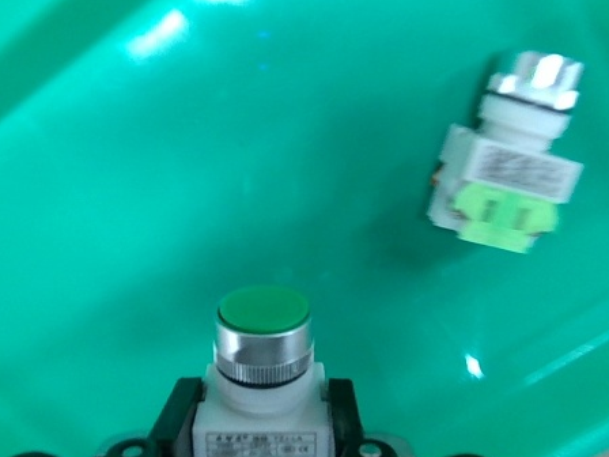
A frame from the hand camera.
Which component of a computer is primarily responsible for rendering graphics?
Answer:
The graphics processing unit (GPU)
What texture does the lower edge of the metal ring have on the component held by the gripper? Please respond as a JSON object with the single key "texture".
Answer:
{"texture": "ridged"}
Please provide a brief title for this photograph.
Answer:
Gripper Holding a Push-Button Switch
In this picture, how far from the camera is the green button at pixel [261, 382]? Report lengths in mm.
Answer:
134 millimetres.
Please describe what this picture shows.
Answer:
A black gripper holds a pale component with a green cap and a metal ring, while a similar component with bright green parts lies on a glossy green surface.
Tell me how far into the scene the tray floor at pixel [102, 216] sits, measured from the camera. Report lengths in mm.
Answer:
197 millimetres.
